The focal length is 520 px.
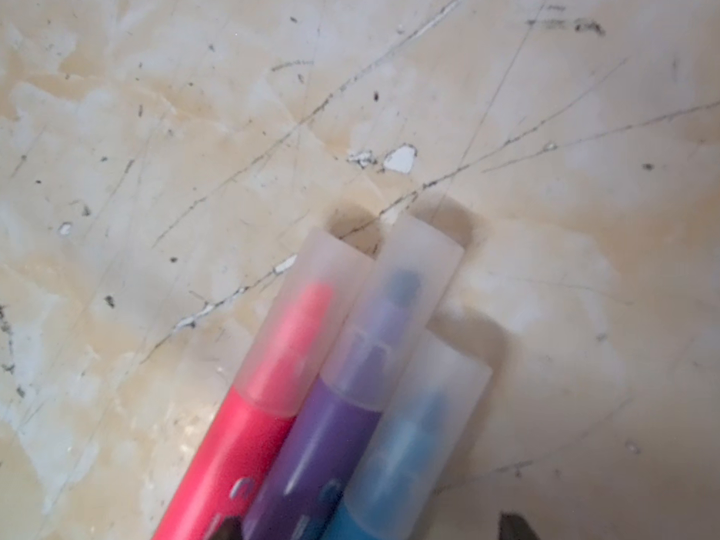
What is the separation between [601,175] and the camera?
0.350ft

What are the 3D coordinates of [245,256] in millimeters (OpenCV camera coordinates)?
(-27, -3, 124)

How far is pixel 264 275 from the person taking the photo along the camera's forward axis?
0.400 ft

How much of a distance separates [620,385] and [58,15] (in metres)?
0.166

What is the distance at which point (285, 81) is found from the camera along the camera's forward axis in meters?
0.126

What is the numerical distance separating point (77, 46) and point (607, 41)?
13.4 centimetres

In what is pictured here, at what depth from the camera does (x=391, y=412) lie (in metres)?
0.104

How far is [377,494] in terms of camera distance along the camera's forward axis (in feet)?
0.331

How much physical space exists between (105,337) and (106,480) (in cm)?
3.2

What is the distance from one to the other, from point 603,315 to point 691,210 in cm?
2.6

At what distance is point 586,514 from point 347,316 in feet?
0.196

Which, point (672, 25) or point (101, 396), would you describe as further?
point (101, 396)

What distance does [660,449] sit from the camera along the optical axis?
0.100 metres

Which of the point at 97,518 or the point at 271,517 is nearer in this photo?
the point at 271,517

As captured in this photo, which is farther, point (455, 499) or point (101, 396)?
point (101, 396)

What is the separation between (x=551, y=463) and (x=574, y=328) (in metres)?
0.026

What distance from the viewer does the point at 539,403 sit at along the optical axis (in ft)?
0.346

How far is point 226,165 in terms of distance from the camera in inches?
5.00

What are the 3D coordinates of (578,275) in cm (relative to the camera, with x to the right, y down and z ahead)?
(4.5, 0.1, 10.6)

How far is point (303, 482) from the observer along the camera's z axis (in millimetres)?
104

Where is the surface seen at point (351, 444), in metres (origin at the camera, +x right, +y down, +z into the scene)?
(-0.002, 0.032, 0.104)
